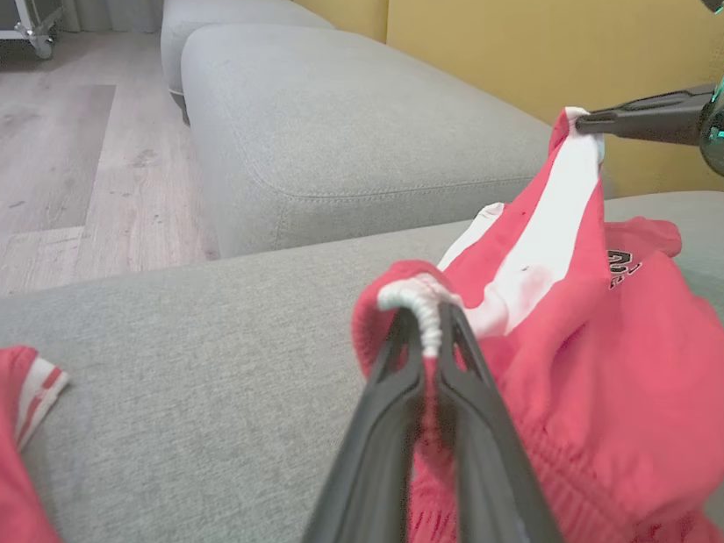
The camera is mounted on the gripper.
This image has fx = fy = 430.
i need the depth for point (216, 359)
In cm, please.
~22.0 cm.

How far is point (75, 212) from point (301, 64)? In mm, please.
~628 mm.

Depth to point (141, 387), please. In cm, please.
~20.6 cm.

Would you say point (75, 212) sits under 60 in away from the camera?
Yep.

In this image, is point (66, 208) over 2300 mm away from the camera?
Nope.

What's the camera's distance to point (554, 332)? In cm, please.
~14.8 cm.

